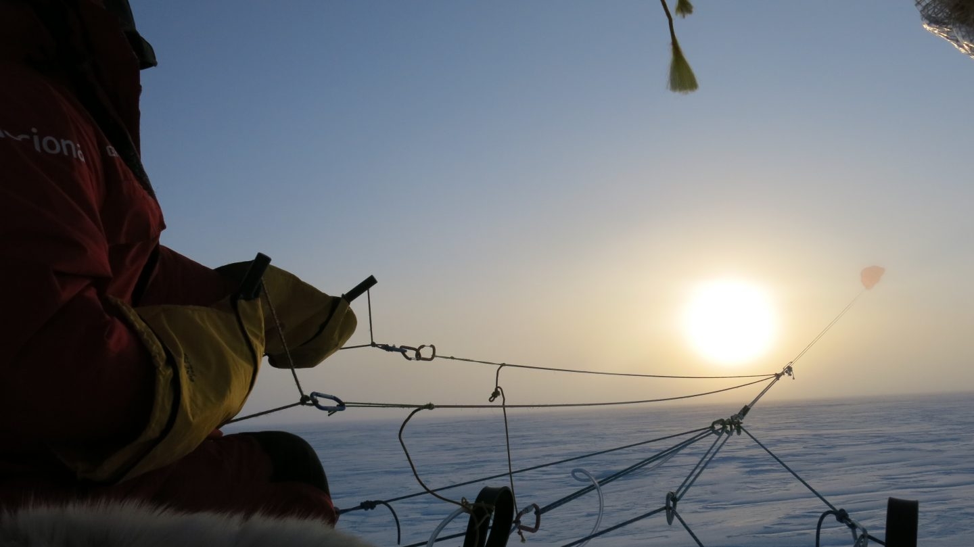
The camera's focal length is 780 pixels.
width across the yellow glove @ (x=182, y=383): 7.3 inches
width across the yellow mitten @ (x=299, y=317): 5.7 inches
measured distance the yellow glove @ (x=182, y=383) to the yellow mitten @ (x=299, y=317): 18.7 inches
